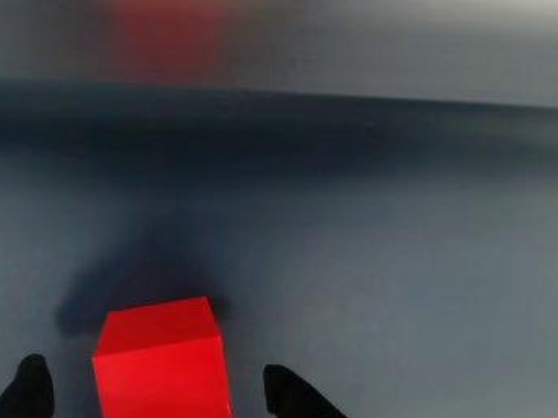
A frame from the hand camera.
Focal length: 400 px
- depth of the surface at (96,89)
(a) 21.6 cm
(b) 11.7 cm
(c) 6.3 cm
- b
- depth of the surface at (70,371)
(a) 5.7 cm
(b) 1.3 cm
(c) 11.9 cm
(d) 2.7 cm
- c
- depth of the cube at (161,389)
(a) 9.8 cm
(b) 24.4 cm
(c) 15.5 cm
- a
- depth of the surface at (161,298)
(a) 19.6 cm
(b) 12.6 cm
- b
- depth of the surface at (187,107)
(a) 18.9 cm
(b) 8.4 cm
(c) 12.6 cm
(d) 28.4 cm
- c
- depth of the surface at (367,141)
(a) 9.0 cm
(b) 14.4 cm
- b
